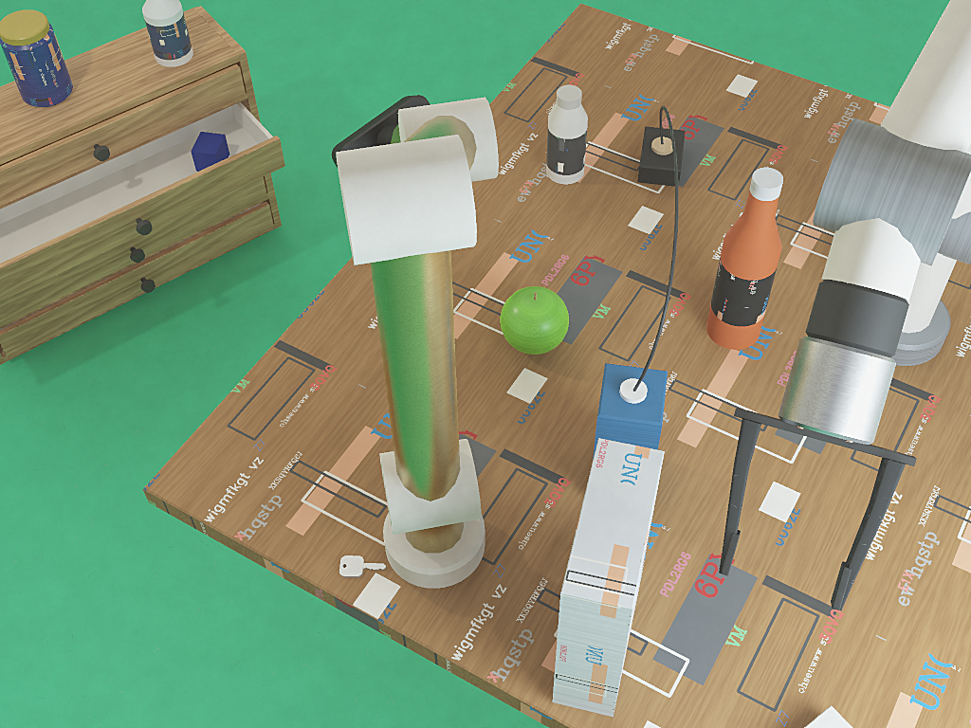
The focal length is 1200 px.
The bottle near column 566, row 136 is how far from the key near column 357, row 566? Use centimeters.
58.9
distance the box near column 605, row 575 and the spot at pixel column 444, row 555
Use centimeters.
25.2
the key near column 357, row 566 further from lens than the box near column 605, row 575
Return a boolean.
True
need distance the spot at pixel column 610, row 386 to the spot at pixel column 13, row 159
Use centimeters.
139.4
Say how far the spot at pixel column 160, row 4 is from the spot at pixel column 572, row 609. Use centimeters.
148.5
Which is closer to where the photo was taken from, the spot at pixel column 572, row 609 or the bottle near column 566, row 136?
spot at pixel column 572, row 609
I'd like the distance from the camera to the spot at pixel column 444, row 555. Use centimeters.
114.7
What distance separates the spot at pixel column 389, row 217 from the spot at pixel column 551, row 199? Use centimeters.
75.1
